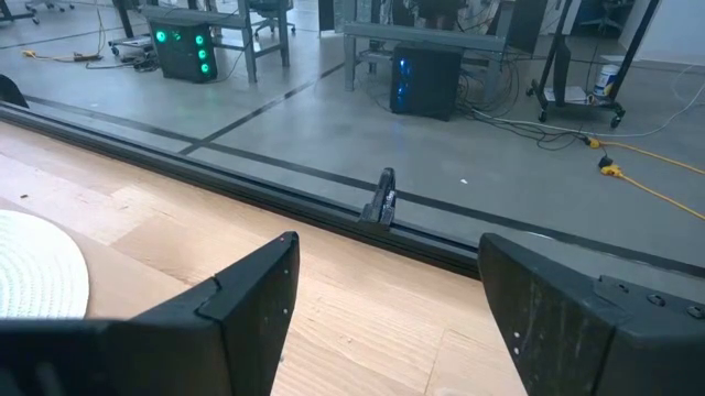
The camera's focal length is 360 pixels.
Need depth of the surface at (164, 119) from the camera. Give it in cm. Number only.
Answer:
243.2
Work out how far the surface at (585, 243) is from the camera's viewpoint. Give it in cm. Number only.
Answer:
151.6
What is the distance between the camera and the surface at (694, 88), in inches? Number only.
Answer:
122.8
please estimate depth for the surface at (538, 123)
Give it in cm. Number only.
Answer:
246.7
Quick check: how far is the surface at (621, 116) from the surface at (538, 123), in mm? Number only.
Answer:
558
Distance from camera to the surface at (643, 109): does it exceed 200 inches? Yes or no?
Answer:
No.
